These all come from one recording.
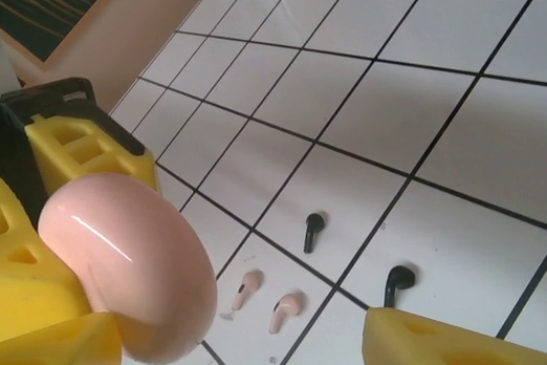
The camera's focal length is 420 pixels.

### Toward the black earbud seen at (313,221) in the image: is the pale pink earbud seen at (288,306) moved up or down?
up

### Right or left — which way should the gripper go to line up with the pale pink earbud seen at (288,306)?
right

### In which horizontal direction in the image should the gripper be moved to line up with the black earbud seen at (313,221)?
right

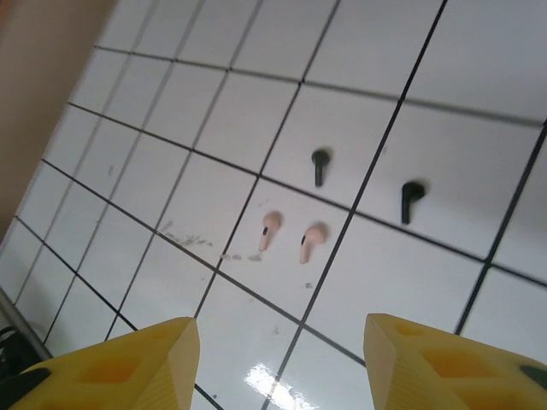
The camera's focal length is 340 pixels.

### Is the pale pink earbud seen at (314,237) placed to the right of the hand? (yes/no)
yes

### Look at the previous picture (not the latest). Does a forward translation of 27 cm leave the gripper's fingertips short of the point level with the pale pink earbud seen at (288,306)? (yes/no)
no

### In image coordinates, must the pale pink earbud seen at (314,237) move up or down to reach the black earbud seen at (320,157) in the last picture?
up

